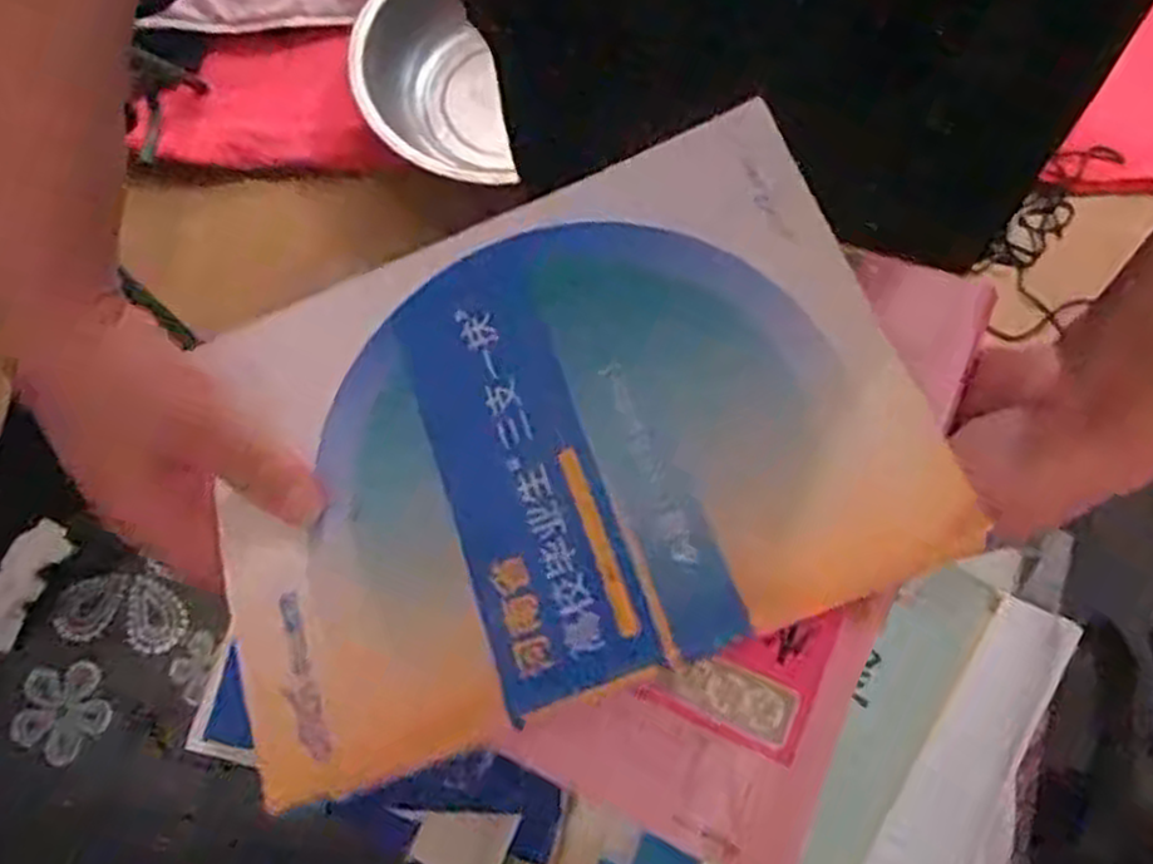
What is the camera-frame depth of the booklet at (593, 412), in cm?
35.7
